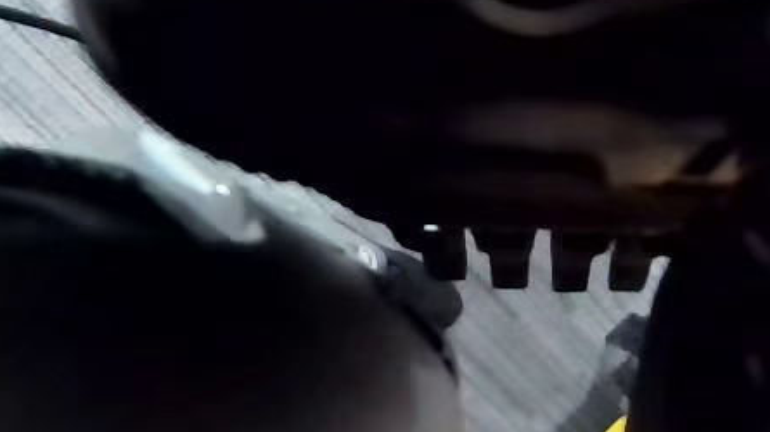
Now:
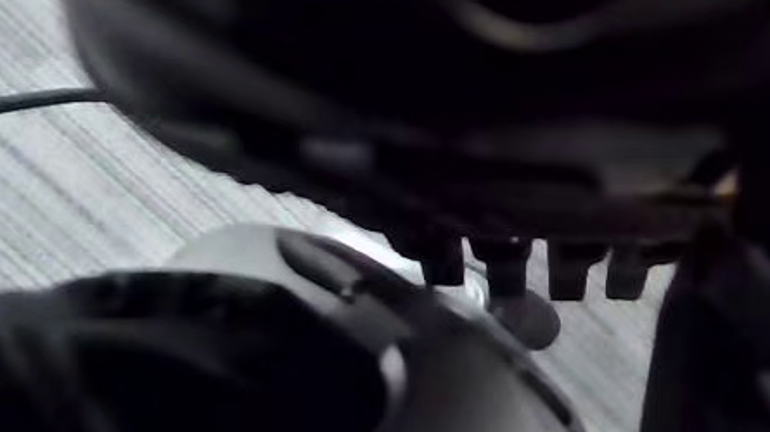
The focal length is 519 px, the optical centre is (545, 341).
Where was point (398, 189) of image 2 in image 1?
on the gripper
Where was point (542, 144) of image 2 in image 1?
on the gripper
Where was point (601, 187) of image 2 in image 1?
on the gripper
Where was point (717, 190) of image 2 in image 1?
on the gripper
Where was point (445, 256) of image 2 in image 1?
on the gripper
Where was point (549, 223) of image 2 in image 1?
on the gripper
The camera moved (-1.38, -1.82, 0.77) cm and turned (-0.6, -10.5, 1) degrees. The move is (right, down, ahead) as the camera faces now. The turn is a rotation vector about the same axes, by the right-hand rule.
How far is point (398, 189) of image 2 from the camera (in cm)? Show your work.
Same point in image 1: it moves with the camera, so can't triangulate
Estimated depth ~ 6.3 cm
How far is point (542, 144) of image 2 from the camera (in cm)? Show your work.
Same point in image 1: it moves with the camera, so can't triangulate
Estimated depth ~ 5.5 cm
